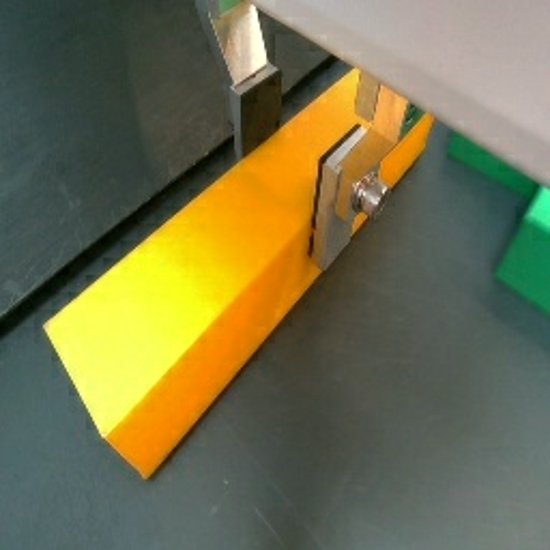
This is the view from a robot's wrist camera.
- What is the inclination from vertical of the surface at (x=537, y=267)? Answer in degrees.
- 1°
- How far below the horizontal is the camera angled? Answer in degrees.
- 51°
